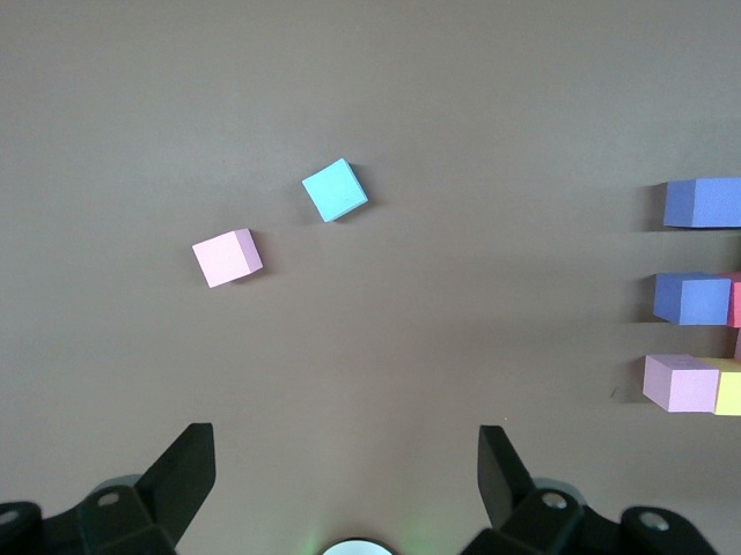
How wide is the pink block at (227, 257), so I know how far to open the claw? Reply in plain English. The pink block at (227, 257) measures 3.0 in across.
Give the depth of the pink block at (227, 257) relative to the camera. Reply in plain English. The range from the camera to the pink block at (227, 257) is 23.0 in.
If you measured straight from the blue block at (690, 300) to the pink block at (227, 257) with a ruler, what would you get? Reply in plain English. Straight-line distance, the blue block at (690, 300) to the pink block at (227, 257): 23.6 in.
